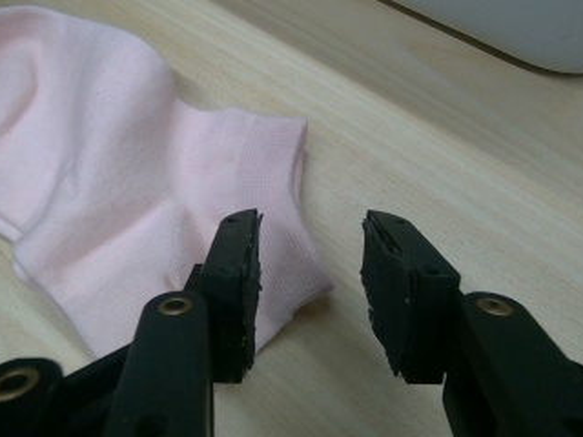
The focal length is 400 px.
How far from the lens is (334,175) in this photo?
14.3cm

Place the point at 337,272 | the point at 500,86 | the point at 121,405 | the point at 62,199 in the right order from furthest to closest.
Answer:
the point at 500,86, the point at 337,272, the point at 62,199, the point at 121,405

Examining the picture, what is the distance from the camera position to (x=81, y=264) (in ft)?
0.327

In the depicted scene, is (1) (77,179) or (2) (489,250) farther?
(2) (489,250)

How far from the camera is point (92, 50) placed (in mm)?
145

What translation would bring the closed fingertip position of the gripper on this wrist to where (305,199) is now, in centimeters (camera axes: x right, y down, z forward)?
(0.0, -1.3, 2.7)

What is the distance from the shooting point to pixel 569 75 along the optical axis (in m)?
0.155

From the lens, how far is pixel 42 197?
0.446ft

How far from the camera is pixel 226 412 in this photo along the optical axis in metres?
0.115

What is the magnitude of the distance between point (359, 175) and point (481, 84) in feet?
0.207

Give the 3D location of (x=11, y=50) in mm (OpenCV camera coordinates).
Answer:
(-112, -68, 154)

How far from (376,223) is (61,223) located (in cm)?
8.0

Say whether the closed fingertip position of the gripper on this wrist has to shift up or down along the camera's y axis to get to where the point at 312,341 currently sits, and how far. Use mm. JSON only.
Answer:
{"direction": "down", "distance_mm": 31}

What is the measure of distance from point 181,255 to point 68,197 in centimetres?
3.7

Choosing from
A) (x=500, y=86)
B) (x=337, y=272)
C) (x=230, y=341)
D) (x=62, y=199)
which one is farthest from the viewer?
(x=500, y=86)

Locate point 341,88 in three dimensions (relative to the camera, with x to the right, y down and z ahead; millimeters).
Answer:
(20, -52, 158)

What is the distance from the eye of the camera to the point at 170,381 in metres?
0.050

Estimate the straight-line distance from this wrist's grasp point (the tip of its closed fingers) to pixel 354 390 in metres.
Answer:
0.046

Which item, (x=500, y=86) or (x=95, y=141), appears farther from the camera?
(x=500, y=86)

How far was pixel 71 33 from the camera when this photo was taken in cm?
15.2

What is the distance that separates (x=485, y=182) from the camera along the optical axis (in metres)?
0.139

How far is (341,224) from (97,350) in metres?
0.082

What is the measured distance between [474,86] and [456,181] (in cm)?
4.3

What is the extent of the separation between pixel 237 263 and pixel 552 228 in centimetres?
11.4

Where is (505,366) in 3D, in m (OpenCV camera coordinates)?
(0.029, 0.020, 0.054)

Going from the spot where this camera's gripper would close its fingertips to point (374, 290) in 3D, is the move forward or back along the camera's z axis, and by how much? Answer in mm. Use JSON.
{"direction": "back", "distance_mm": 26}

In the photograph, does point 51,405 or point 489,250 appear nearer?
point 51,405
